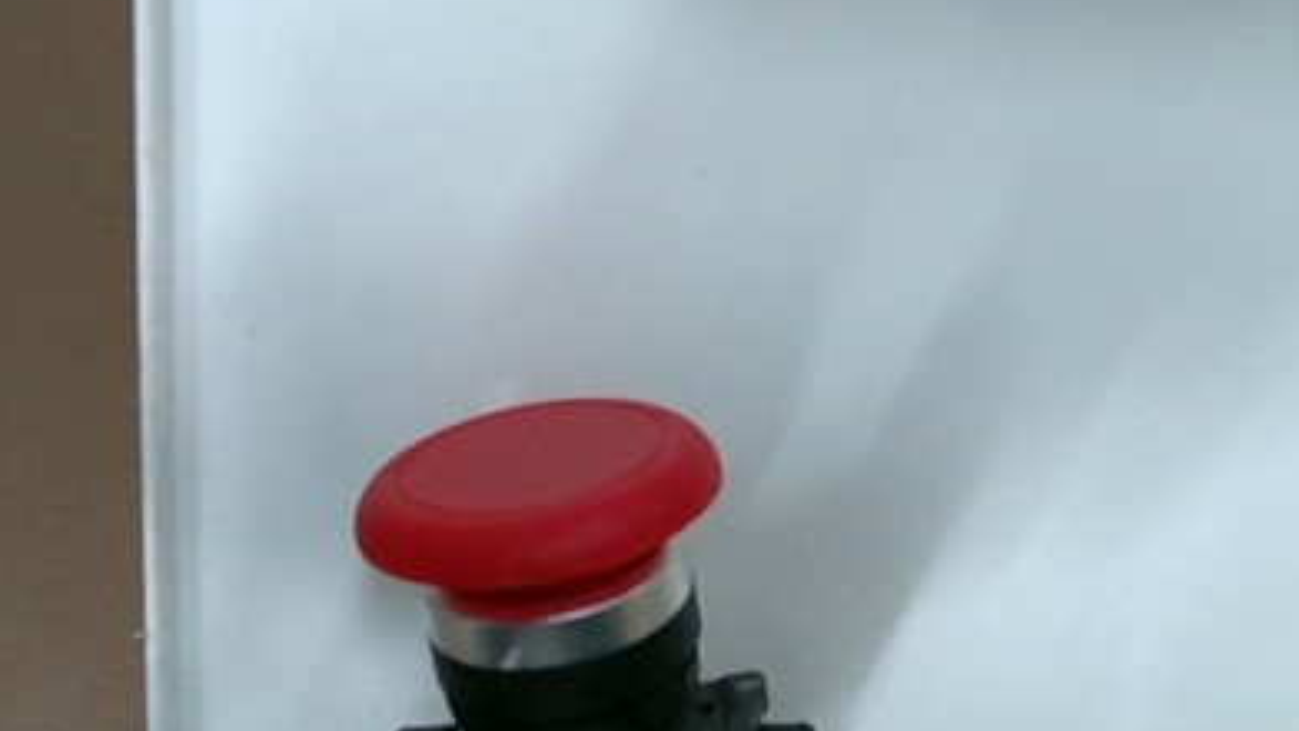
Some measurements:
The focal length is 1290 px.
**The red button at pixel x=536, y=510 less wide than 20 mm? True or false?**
false

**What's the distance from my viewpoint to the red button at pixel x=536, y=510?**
~135 mm

